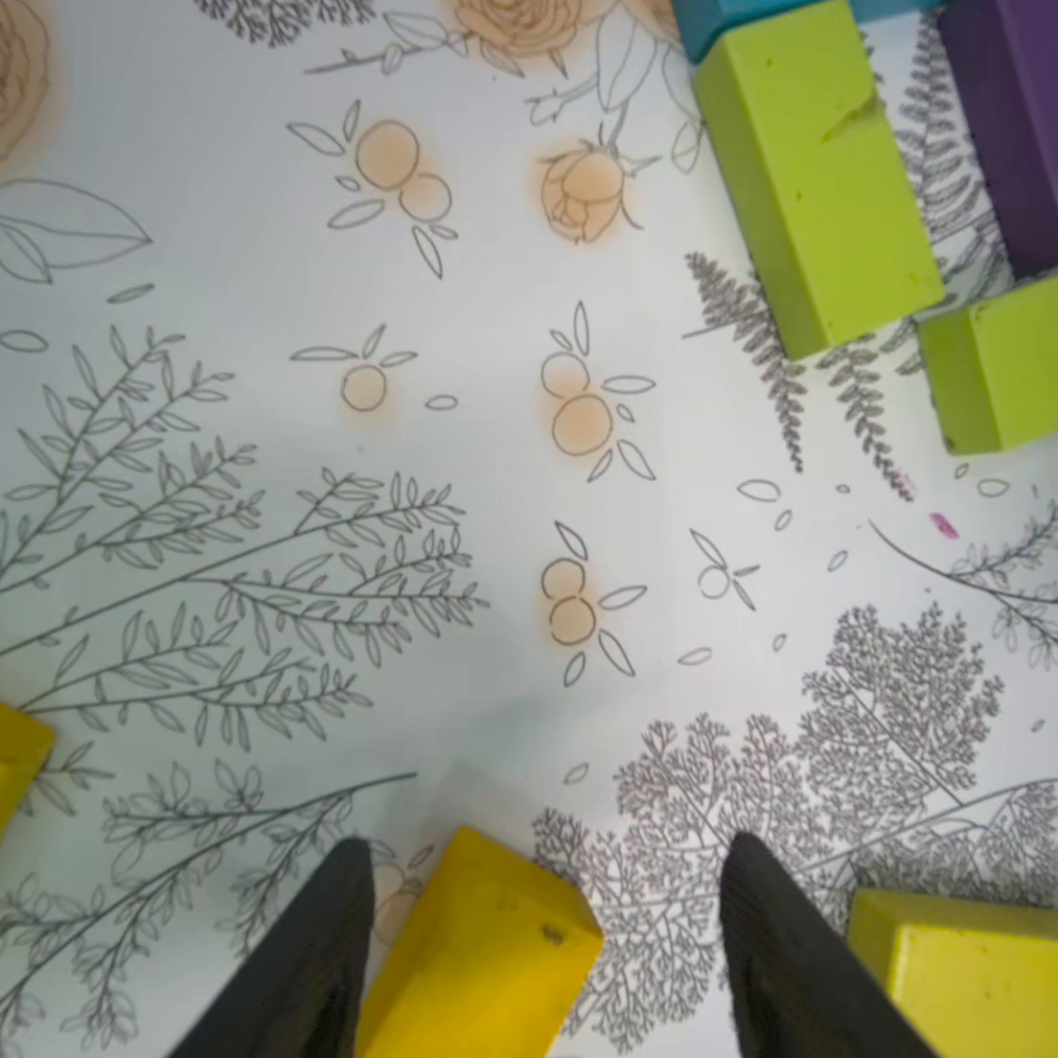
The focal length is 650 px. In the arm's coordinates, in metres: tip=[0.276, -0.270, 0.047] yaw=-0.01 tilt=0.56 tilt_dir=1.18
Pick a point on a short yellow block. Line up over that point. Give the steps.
Short yellow block: at (486, 944)
Going straight down, the gripper lands at: (499, 784)
Error right in the image ~ -0.005 m
Error up in the image ~ -0.020 m
Image right, in the arm's axes = (cos(yaw), sin(yaw)) = (cos(-0.01), sin(-0.01)) = (1.000, -0.010)
Image up, in the arm's axes = (-sin(yaw), cos(yaw)) = (0.010, 1.000)
Move = error right * image right + error up * image up = -0.005 * (1.000, -0.010) + (-0.020) * (0.010, 1.000) = (-0.005, -0.020) m
Target = tip + move = (0.276, -0.270) + (-0.005, -0.020) = (0.271, -0.290) m
Distance to move = sqrt((-0.005)**2 + (-0.020)**2) = 0.021 m
Lined up already (within 0.02 m)? 0.021 >= 0.02, so no
